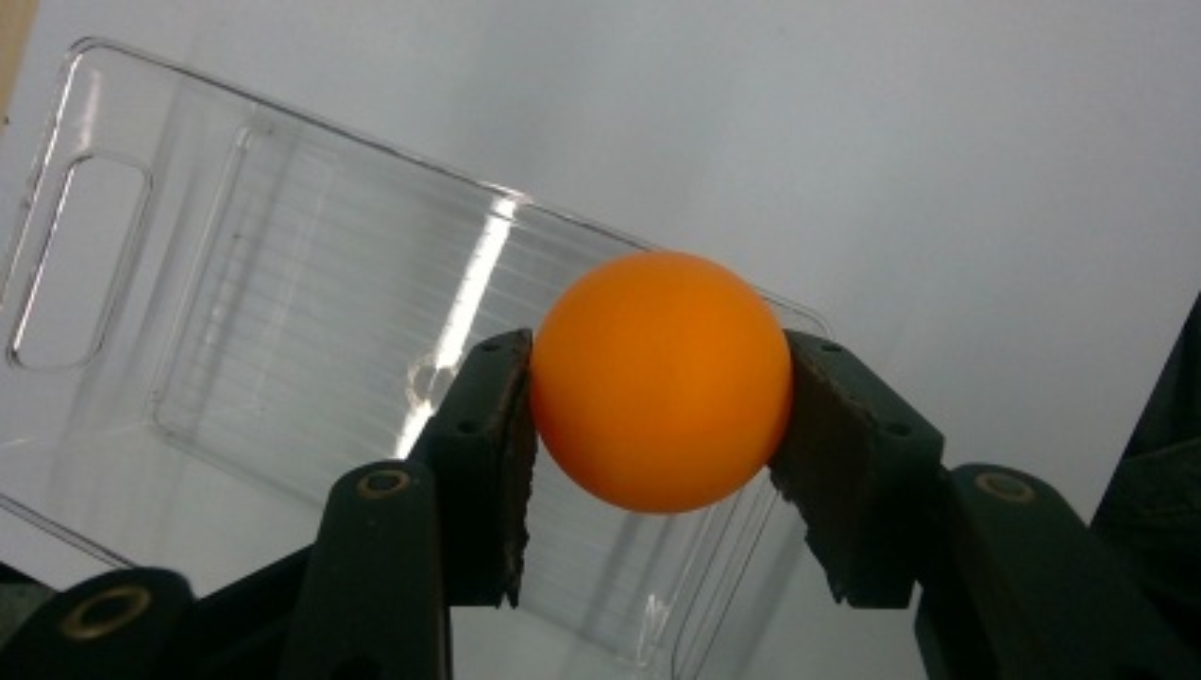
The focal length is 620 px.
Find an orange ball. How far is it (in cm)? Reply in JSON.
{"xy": [661, 364], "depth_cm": 7.4}
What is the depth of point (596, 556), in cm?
25.9
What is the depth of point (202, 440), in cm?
29.0
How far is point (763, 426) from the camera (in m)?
0.08
